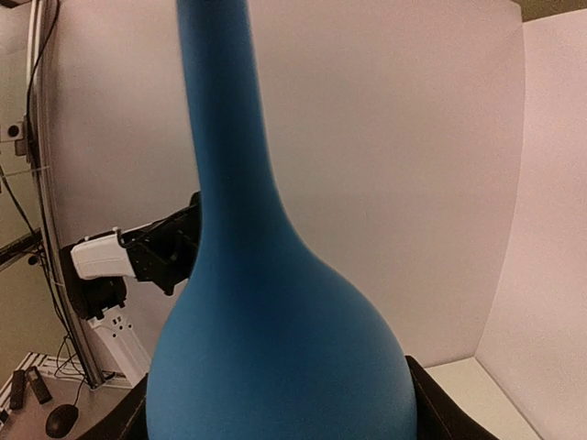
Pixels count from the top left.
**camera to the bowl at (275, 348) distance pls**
6 cm

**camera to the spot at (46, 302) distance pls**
66 cm

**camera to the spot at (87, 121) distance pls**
50 cm

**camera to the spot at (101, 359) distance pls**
66 cm

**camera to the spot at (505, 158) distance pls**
60 cm

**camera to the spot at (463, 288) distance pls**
69 cm

